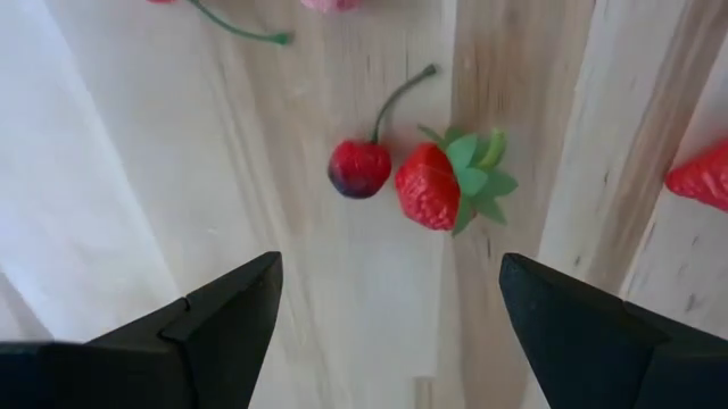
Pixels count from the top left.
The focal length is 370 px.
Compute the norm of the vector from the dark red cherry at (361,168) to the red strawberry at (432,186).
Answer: Approx. 1.1 inches.
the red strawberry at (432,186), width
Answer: Approx. 0.9 inches.
